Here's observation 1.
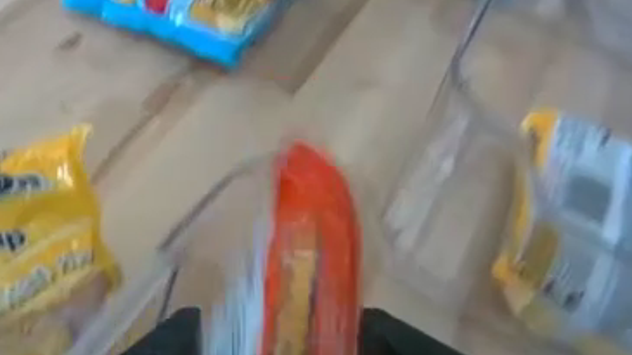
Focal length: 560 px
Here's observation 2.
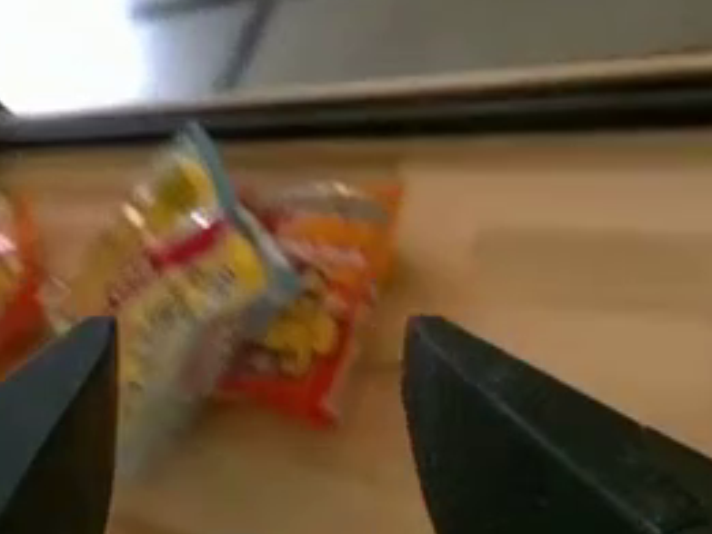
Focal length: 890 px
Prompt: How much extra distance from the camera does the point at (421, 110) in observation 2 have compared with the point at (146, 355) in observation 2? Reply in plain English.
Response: Behind the point at (146, 355) in observation 2, at a greater camera distance, sits the point at (421, 110) in observation 2, by 6.6 cm.

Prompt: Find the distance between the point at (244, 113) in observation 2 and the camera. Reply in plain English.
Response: The z-distance from the camera to the point at (244, 113) in observation 2 is 53.9 cm.

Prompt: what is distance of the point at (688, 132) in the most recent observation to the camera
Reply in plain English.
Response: From the lens, the point at (688, 132) in the most recent observation is about 41.1 cm away.

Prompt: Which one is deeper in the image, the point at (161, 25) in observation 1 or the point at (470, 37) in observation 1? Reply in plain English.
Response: Of the point at (470, 37) in observation 1 and the point at (161, 25) in observation 1, the one with the larger depth is the point at (470, 37) in observation 1.

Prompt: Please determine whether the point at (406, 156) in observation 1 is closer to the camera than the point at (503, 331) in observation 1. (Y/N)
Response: N

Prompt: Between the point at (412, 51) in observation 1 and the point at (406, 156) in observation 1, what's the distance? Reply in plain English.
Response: A string stretched from the point at (412, 51) in observation 1 to the point at (406, 156) in observation 1 would measure 10.0 cm.

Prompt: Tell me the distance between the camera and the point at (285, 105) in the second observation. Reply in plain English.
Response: The distance from the camera to the point at (285, 105) in the second observation comes out to 52.5 cm.

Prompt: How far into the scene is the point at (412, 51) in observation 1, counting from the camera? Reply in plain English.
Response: The point at (412, 51) in observation 1 appears at a camera distance of 40.4 cm.

